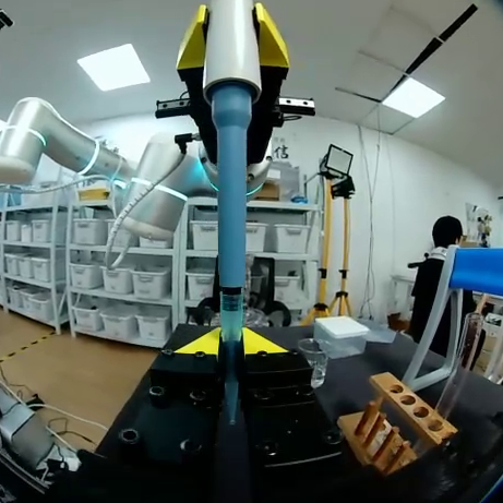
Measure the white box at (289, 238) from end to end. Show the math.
Physical size ~ 25.1 cm
Endpoints: (276, 238), (306, 239)
Size in pixels = sqrt((306 - 276)**2 + (239 - 238)**2) = 30 px
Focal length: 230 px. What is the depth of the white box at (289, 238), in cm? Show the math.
Depth = focal length * physical size / size in pixels = 230 * 25.1 / 30 = 192.4 cm
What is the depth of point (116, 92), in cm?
188.8
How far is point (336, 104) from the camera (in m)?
2.034
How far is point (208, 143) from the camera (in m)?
0.206
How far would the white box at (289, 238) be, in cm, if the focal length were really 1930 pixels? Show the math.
Depth = focal length * physical size / size in pixels = 1930 * 25.1 / 30 = 1614.8 cm
